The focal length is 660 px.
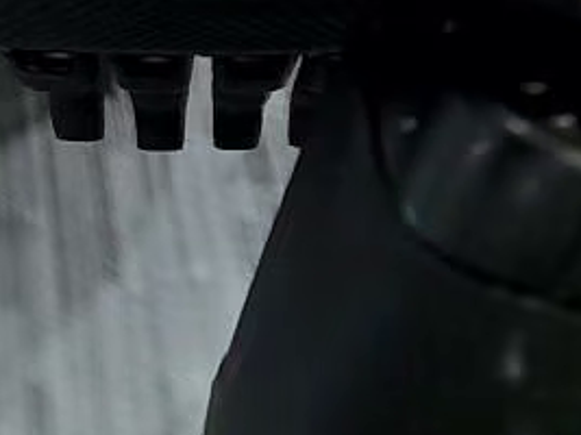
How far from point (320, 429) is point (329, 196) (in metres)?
0.020

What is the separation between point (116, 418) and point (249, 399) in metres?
0.602

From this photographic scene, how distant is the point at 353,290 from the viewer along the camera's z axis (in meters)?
0.052

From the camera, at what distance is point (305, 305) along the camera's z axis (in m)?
0.055

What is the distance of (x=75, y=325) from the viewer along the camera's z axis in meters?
0.640

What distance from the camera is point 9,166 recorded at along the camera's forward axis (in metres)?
0.696

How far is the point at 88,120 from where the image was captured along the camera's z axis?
168 mm

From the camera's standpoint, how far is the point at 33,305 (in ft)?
2.112

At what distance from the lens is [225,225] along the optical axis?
69.0 centimetres

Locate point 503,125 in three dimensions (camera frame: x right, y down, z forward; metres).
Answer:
(0.013, -0.006, 0.044)

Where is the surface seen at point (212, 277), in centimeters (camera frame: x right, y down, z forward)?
(-8.2, 6.2, 67.0)

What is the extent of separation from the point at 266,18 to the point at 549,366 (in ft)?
0.121

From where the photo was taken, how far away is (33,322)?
2.091 feet

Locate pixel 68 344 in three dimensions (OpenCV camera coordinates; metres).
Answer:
(-0.222, 0.128, 0.633)

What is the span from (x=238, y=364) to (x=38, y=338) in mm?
631

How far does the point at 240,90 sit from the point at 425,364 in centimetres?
8.8

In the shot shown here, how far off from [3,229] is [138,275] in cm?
15.7

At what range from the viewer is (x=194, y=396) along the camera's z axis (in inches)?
24.66
